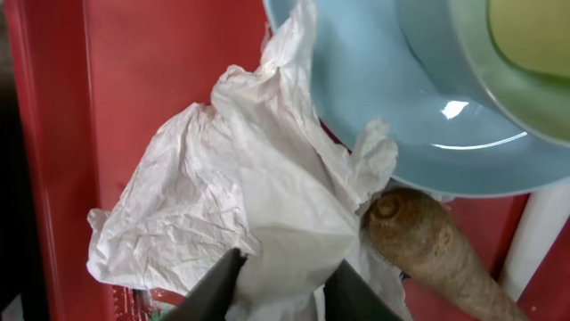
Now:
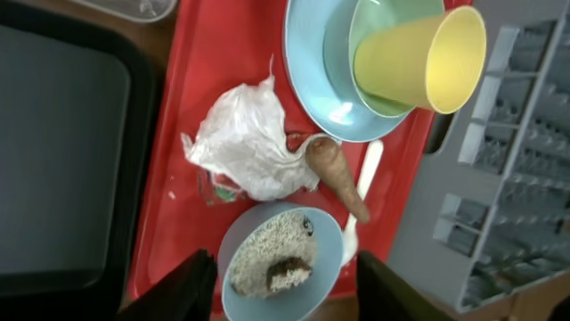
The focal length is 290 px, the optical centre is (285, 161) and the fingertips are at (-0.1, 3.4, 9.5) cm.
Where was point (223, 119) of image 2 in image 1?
[153, 185]
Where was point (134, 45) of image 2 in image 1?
out of view
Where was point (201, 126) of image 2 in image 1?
[119, 200]
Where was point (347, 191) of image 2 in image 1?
[472, 302]
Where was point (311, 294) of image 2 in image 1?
out of view
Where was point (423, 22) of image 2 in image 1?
out of view
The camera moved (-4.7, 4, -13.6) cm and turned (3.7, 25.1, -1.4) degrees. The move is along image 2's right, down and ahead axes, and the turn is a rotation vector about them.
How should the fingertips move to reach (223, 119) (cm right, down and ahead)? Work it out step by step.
Match in image 1: (153, 185)
Lens distortion: small
With the camera's turn undone = (153, 185) rotated by (-3.7, -25.1, 1.4) degrees = (-59, 211)
Disparity in x = -59 - 223 = -282 px
Pixels from centre = -59 - 285 = -344 px
Depth = (focal length * move right - pixels from centre * move ahead) / disparity = (290 * (-4.7) - (-344) * (-13.6)) / (-282) = (-1363 - 4678.4) / (-282) = -6041.4 / (-282) = 21.4 cm
Right of the camera = (x - centre x) * depth / focal length = (223 - 285) * 21.4 / 290 = -4.6 cm
Down from the camera = (y - centre y) * depth / focal length = (119 - 161) * 21.4 / 290 = -3.1 cm
From the fingertips = (right, down, depth) - fingertips = (-4.6, -3.1, 21.4) - (-0.1, 3.4, 9.5) = (-4.5, -6.5, 11.9) cm
Between the fingers? no
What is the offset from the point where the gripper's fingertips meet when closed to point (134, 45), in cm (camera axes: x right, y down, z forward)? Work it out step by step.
Match in image 1: out of view, so can't triangulate
Depth ≈ 15.0 cm
Right of the camera = (x - centre x) * depth / focal length = (134 - 285) * 15.0 / 290 = -7.8 cm
Down from the camera = (y - centre y) * depth / focal length = (45 - 161) * 15.0 / 290 = -6.0 cm
From the fingertips = (right, down, depth) - fingertips = (-7.8, -6.0, 15.0) - (-0.1, 3.4, 9.5) = (-7.7, -9.4, 5.5) cm
Between the fingers? no
